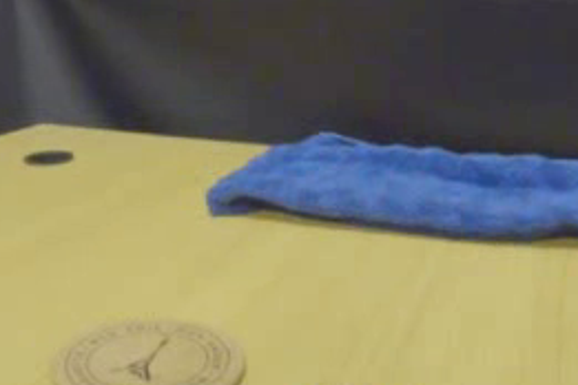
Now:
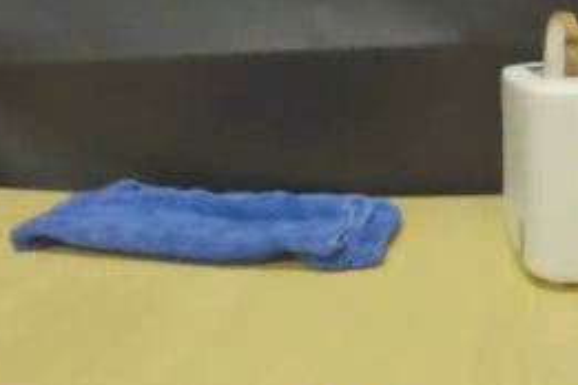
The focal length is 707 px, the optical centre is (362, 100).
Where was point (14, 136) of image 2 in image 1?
[175, 73]
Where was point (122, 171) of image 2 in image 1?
[316, 120]
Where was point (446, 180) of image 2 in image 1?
out of view
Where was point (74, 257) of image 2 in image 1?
[292, 225]
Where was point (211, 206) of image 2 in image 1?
[453, 169]
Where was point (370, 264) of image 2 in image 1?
out of view
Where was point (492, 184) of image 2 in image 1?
out of view
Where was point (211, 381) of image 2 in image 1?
out of view
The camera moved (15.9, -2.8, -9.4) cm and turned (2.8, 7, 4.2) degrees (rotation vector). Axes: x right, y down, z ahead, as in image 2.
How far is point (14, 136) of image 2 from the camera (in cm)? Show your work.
Match in image 1: (175, 73)
Lens distortion: too large to triangulate
Depth ~ 90.7 cm
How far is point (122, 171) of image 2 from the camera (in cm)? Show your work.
Match in image 1: (316, 120)
Lens distortion: too large to triangulate
Depth ~ 85.6 cm
